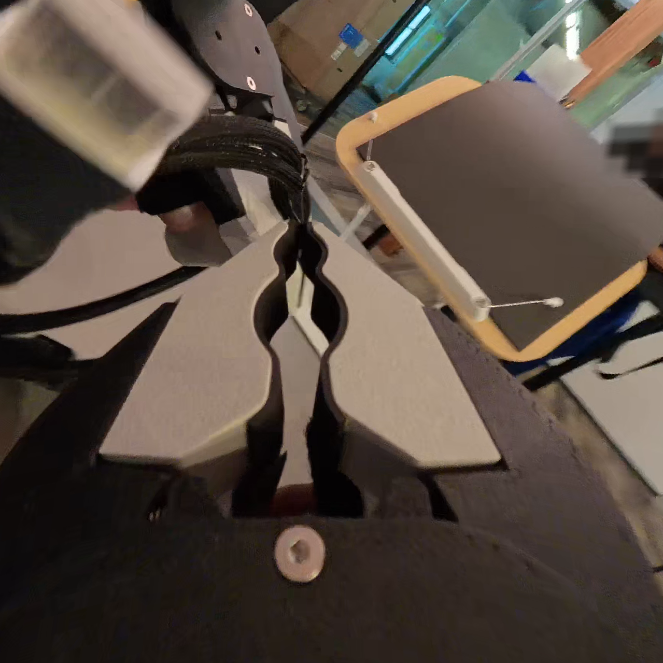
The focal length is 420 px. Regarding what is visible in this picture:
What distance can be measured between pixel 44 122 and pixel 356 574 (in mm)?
67

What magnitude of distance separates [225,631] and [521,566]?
0.113 ft

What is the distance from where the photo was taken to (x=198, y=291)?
9.6 centimetres

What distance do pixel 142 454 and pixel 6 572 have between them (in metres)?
0.02

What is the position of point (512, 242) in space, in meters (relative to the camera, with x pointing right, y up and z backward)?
(0.199, 0.106, -0.469)

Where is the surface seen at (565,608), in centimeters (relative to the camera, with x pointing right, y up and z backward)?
(2.5, -2.9, -5.3)

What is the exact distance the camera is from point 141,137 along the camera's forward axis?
0.193 ft

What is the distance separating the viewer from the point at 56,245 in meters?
0.08

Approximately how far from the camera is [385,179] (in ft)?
1.46

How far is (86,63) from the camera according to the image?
46mm

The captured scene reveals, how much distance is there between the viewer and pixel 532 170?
504mm

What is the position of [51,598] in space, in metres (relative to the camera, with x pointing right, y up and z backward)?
(-0.031, -0.028, -0.049)

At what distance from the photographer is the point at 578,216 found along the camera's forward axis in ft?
1.63

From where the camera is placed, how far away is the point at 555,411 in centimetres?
386.8

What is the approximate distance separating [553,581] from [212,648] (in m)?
0.04

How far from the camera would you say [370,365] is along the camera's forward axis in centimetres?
8.3
